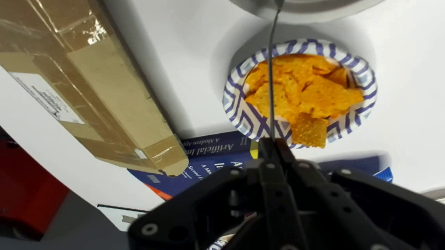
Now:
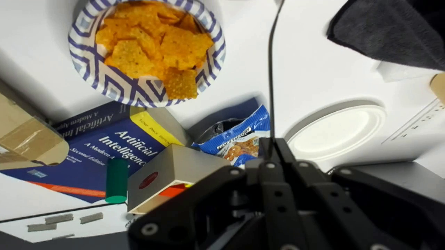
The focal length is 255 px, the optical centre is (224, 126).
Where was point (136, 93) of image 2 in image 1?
[262, 131]
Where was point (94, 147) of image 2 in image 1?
[207, 169]
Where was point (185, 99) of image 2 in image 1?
[309, 146]
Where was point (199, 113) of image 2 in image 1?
[310, 159]
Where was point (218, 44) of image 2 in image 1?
[368, 102]
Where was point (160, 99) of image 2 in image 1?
hidden
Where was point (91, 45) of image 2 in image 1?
[241, 84]
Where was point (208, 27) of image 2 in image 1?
[364, 84]
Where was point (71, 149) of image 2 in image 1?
[188, 166]
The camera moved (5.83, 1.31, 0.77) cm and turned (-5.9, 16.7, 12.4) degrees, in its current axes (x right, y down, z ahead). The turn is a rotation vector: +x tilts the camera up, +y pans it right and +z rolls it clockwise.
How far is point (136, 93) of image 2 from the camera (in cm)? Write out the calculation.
Match in image 1: (262, 131)
Lens distortion: small
With the camera's turn undone = (262, 131) rotated by (5.9, -16.7, -12.4) degrees = (185, 104)
Shift in x = 185 − 136 = 49 px
Pixels from centre = 185 − 224 = -39 px
Depth = (focal length × move right − pixels from centre × move ahead) ÷ shift = (255 × 5.83 − (-39) × 0.77) ÷ 49 = (1486.65 − (-30.03)) ÷ 49 = 1516.68 ÷ 49 = 31.0 cm
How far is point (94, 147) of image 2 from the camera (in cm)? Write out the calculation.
Match in image 1: (207, 169)
Lens distortion: small
With the camera's turn undone = (207, 169) rotated by (5.9, -16.7, -12.4) degrees = (137, 155)
Shift in x = 137 − 94 = 43 px
Pixels from centre = 137 − 224 = -87 px
Depth = (focal length × move right − pixels from centre × move ahead) ÷ shift = (255 × 5.83 − (-87) × 0.77) ÷ 43 = (1486.65 − (-66.99)) ÷ 43 = 1553.64 ÷ 43 = 36.1 cm
